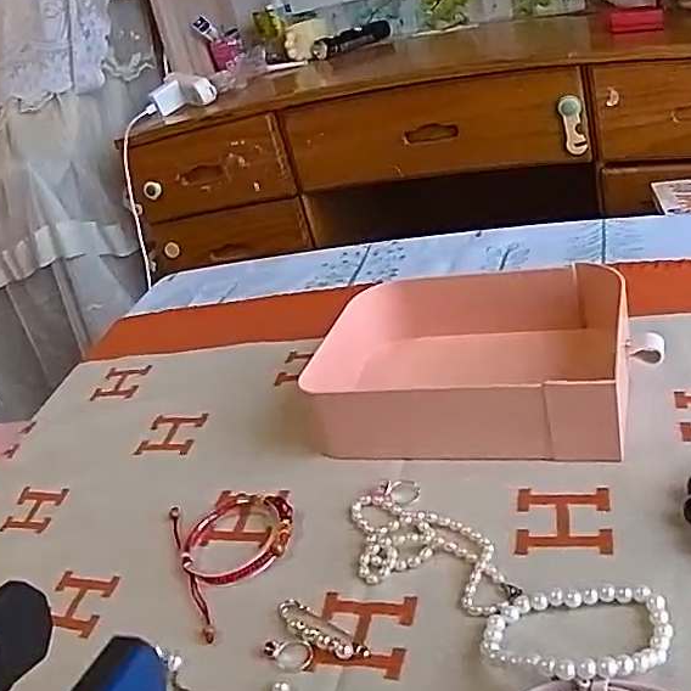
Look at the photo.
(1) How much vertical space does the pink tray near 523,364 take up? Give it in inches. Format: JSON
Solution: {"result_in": 1.8}
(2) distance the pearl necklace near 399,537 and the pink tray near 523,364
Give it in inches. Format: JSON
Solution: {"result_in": 6.0}
